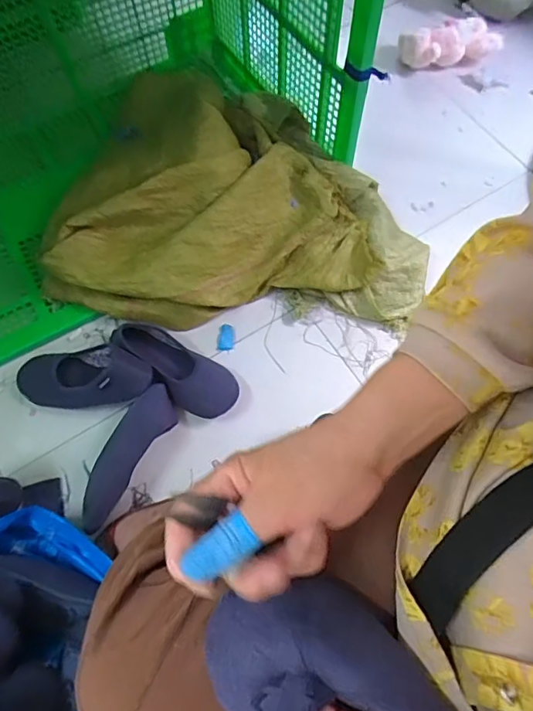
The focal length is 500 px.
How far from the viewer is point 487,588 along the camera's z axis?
28.6cm

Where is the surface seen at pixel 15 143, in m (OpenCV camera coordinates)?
(-0.564, -0.477, 1.117)

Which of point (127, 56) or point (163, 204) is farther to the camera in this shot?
point (127, 56)

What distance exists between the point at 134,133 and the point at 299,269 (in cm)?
47.2

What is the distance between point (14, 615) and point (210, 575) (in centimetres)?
52.3

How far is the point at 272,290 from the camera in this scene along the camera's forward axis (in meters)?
0.960

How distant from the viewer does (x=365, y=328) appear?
94.4cm

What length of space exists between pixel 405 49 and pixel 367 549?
121.9 centimetres

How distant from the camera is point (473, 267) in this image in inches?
12.65

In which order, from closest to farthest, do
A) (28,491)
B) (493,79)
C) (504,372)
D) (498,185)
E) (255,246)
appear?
(504,372) → (28,491) → (255,246) → (498,185) → (493,79)

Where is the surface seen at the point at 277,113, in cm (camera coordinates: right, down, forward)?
(2.3, -50.2, 103.2)

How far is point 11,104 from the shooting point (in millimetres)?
1078

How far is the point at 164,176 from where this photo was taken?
84.5 centimetres

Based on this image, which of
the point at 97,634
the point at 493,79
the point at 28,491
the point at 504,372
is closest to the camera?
the point at 504,372

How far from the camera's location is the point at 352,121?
93.2 cm

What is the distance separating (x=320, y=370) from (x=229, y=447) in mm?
219

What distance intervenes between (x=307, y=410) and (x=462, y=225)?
21.47 inches

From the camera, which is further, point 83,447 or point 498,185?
point 498,185

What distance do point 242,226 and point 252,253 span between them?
0.210ft

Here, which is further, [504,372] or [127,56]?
[127,56]

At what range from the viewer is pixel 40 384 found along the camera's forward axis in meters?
0.871

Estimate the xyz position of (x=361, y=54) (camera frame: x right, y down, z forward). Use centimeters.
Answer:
(16.9, -53.3, 87.9)

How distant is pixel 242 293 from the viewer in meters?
0.939
